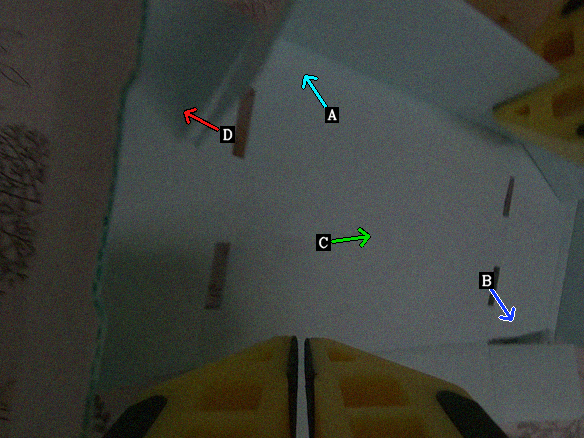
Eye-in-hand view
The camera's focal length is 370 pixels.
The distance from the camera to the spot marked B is 19 centimeters.
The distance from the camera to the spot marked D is 14 centimeters.
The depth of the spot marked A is 14 centimeters.
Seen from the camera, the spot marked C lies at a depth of 15 centimeters.
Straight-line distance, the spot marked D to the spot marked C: 9 centimeters.
